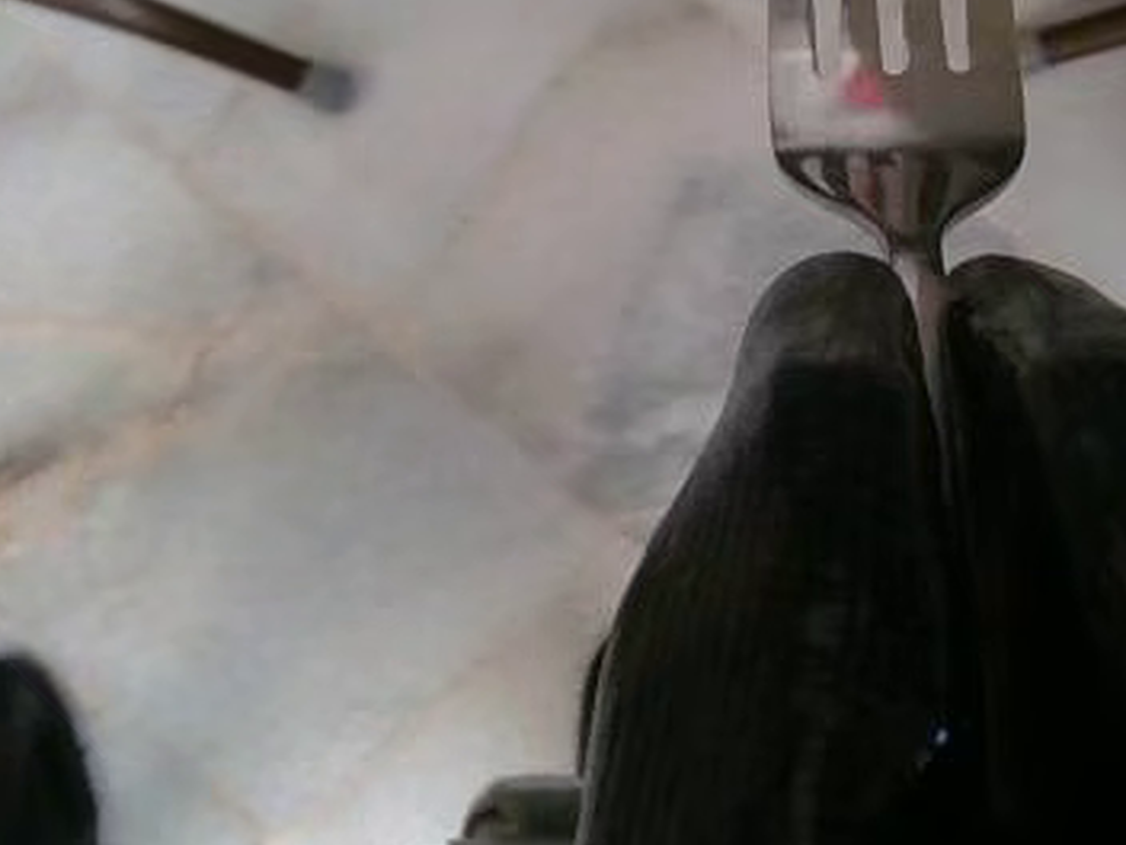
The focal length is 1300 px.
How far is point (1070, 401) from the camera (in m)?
0.069
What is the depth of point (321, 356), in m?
0.682
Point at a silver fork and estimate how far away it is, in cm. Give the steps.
Location: (910, 148)
Edge pixels: (770, 83), (1015, 59)
Size in pixels = √((1015 - 770)² + (83 - 59)²) = 246 px
Real size ≈ 2.2 cm
Distance from the camera = focal length × real size / size in pixels = 1300 × 2.2 / 246 = 11.6 cm
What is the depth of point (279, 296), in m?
0.689
